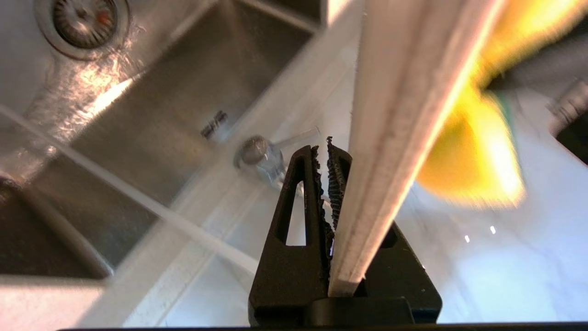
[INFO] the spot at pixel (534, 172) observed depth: 49.2 centimetres
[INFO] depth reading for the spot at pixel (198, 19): 52.6 centimetres
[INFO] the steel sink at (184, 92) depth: 47.9 centimetres
